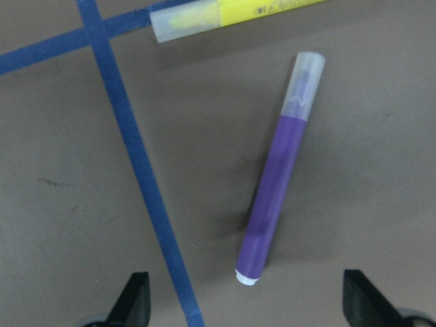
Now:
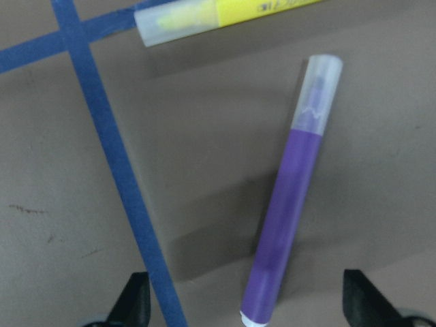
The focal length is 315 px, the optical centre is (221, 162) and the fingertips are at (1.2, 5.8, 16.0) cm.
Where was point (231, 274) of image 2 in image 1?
[228, 240]
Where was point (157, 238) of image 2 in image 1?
[165, 208]
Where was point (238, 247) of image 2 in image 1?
[234, 217]
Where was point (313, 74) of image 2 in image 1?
[300, 68]
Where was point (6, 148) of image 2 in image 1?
[36, 130]
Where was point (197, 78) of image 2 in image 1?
[202, 70]
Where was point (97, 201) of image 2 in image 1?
[114, 176]
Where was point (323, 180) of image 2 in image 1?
[307, 159]
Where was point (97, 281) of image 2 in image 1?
[113, 244]
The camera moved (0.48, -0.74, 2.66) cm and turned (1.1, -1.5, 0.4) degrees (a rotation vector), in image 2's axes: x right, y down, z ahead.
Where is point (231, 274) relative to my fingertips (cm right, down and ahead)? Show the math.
Same point in image 1: (228, 240)
Lens distortion: small
Corrected for the turn = (228, 240) rotated by (-1.1, 1.5, -0.4) degrees = (237, 246)
Parallax in y = 246 - 274 = -28 px
Pixels from centre = 246 - 162 = 84 px
Depth = (focal length * move down - pixels from centre * move ahead) / parallax = (315 * (-0.74) - 84 * 2.66) / (-28) = (-233.1 - 223.44) / (-28) = -456.54 / (-28) = 16.3 cm
Right of the camera = (x - centre x) * depth / focal length = (231 - 221) * 16.3 / 315 = 0.5 cm
Down from the camera = (y - centre y) * depth / focal length = (274 - 162) * 16.3 / 315 = 5.8 cm
Offset = (right, down, depth) - fingertips = (0.5, 5.8, 16.3) - (1.2, 5.8, 16.0) = (-0.7, 0.0, 0.3) cm
Would closing now pinch that exact spot? yes
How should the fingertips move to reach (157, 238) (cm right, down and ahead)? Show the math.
Same point in image 1: (165, 208)
Lens distortion: small
Corrected for the turn = (165, 208) rotated by (-1.1, 1.5, -0.4) degrees = (174, 214)
Parallax in y = 214 - 238 = -24 px
Pixels from centre = 214 - 162 = 52 px
Depth = (focal length * move down - pixels from centre * move ahead) / parallax = (315 * (-0.74) - 52 * 2.66) / (-24) = (-233.1 - 138.32) / (-24) = -371.42 / (-24) = 15.5 cm
Right of the camera = (x - centre x) * depth / focal length = (157 - 221) * 15.5 / 315 = -3.1 cm
Down from the camera = (y - centre y) * depth / focal length = (238 - 162) * 15.5 / 315 = 3.7 cm
Offset = (right, down, depth) - fingertips = (-3.1, 3.7, 15.5) - (1.2, 5.8, 16.0) = (-4.3, -2.1, -0.5) cm
Would closing now pinch that exact spot? no
